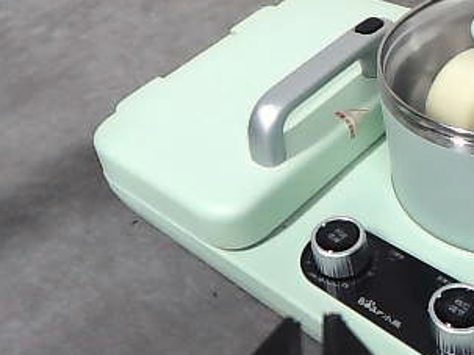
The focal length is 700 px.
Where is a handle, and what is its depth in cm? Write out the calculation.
Pixel: (360, 44)
Endpoints: (250, 149), (388, 20)
Apparent span = √((388 - 250)² + (149 - 20)²) = 189 px
Physical span ≈ 13.1 cm
Distance = focal length · physical span / apparent span = 700 · 13.1 / 189 = 48.5 cm
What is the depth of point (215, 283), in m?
0.502
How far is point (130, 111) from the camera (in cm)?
51.9
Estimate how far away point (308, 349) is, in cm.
44.5
